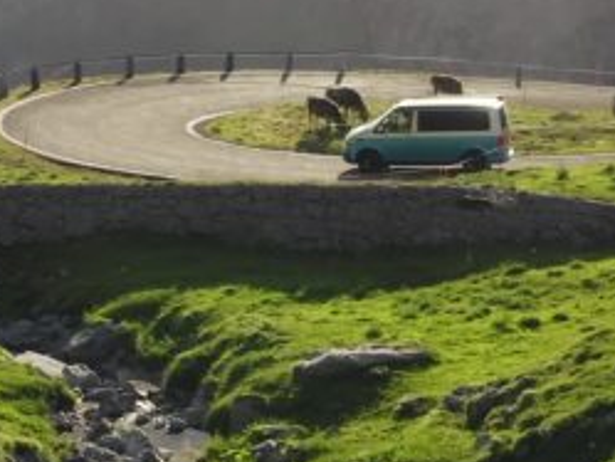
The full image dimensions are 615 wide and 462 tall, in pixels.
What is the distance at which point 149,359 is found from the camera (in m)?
42.9

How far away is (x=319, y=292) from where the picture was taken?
4531 centimetres

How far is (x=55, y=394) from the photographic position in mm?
38580

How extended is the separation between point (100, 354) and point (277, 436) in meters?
11.8

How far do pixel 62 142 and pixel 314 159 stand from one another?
1332 centimetres

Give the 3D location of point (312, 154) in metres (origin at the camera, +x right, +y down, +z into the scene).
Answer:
(0.20, -3.41, 64.26)

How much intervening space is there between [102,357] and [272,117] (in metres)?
34.1

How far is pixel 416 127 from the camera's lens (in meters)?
56.5

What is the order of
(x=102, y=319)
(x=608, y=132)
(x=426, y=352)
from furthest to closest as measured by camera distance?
(x=608, y=132), (x=102, y=319), (x=426, y=352)

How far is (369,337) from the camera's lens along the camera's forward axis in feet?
130

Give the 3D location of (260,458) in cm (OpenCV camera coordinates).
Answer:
(-107, 515, 3268)

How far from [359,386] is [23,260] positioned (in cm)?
2112

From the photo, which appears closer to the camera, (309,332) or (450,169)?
(309,332)

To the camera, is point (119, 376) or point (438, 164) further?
point (438, 164)

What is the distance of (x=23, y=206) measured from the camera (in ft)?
179

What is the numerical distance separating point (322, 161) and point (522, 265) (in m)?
18.3

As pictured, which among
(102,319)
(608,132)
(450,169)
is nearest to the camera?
(102,319)

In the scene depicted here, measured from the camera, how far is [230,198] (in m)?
52.1

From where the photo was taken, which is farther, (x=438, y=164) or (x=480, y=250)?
(x=438, y=164)

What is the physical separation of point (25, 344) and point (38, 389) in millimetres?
7997

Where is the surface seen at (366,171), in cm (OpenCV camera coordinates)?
(233, -235, 5715)

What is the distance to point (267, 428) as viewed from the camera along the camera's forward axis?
34.1 metres

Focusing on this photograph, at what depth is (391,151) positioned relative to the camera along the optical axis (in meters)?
56.7
